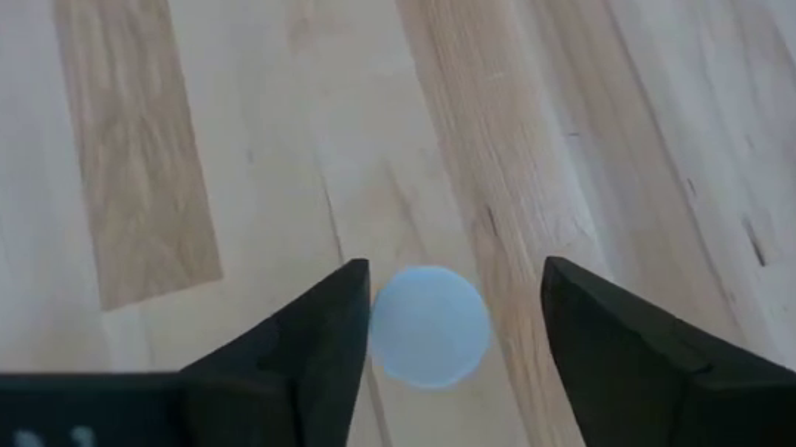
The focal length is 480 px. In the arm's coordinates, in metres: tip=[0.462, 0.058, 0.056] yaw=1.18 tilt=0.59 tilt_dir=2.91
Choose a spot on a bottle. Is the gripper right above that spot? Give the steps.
Bottle: at (430, 326)
Going straight down, the gripper lands at: (460, 279)
Error right in the image: about -0.007 m
Error up in the image: about -0.010 m
Image right, in the arm's axes = (cos(yaw), sin(yaw)) = (cos(1.18), sin(1.18)) = (0.381, 0.925)
Image up, in the arm's axes = (-sin(yaw), cos(yaw)) = (-0.925, 0.381)
Move = error right * image right + error up * image up = -0.007 * (0.381, 0.925) + (-0.010) * (-0.925, 0.381) = (0.007, -0.010) m
New position = tip + move = (0.462, 0.058) + (0.007, -0.010) = (0.469, 0.048) m
Length of the move = sqrt(0.007^2 + (-0.010)^2) = 0.012 m
Lined up (within 0.02 m)? 0.012 < 0.02, so yes
